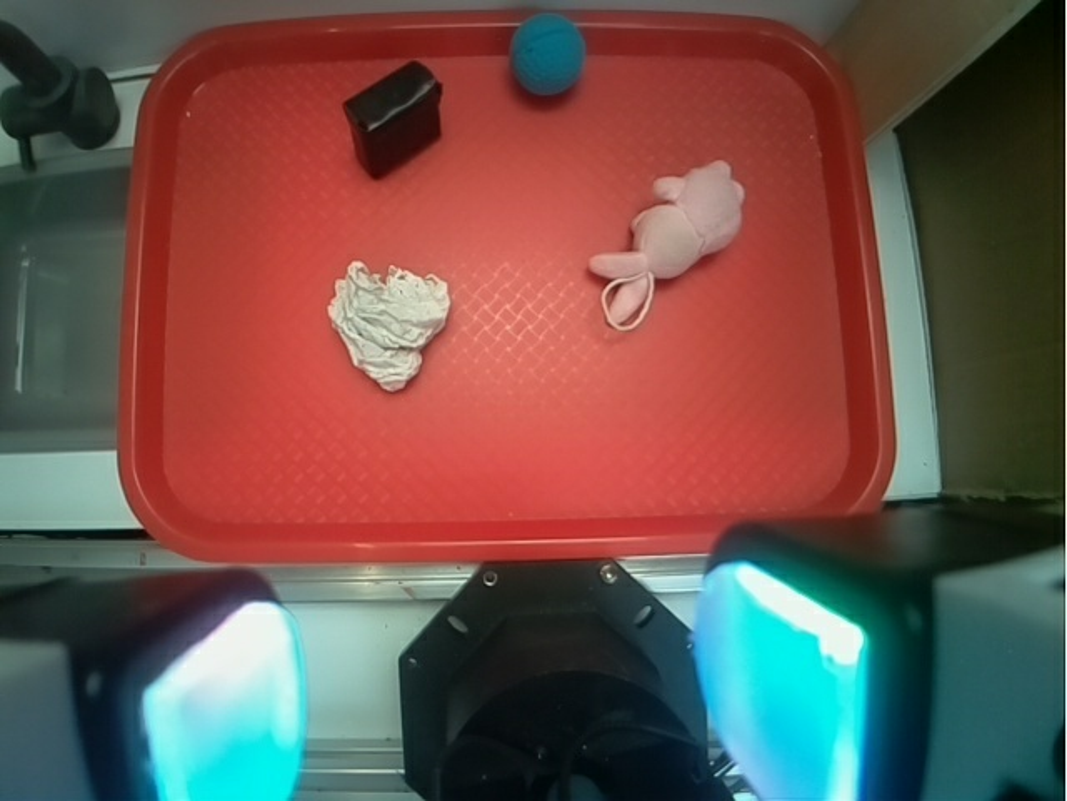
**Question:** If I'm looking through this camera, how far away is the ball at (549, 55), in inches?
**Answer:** about 11.0 in

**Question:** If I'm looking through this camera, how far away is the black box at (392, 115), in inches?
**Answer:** about 10.4 in

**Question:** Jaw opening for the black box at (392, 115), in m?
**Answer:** about 0.051 m

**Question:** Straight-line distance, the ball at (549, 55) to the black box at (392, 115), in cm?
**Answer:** about 8.9 cm

